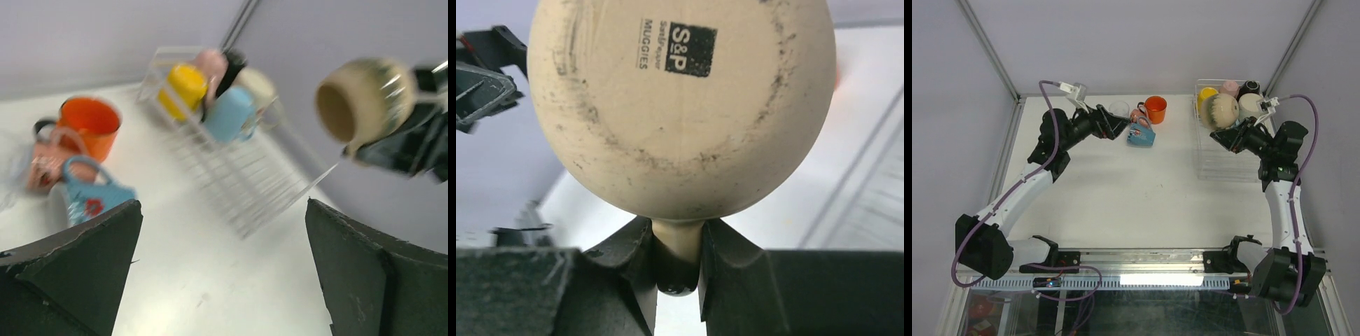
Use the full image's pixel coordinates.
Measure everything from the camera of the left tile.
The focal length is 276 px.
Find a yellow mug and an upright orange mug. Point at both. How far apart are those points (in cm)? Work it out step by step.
Yellow mug: pixel (183, 88), depth ≈ 53.6 cm
Upright orange mug: pixel (90, 125), depth ≈ 47.8 cm
Offset in the image plane ≈ 17.6 cm
Depth offset = 53.6 - 47.8 = 5.8 cm
Distance = √(offset in the image plane² + depth offset²) = √(17.6² + 5.8²) = 18.5 cm
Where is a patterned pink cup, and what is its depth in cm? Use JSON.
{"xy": [47, 159], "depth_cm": 37.2}
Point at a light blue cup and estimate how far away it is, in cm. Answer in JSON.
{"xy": [93, 199], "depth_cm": 35.9}
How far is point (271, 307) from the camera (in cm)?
49.2
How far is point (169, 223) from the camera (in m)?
0.488
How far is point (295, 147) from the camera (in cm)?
82.7
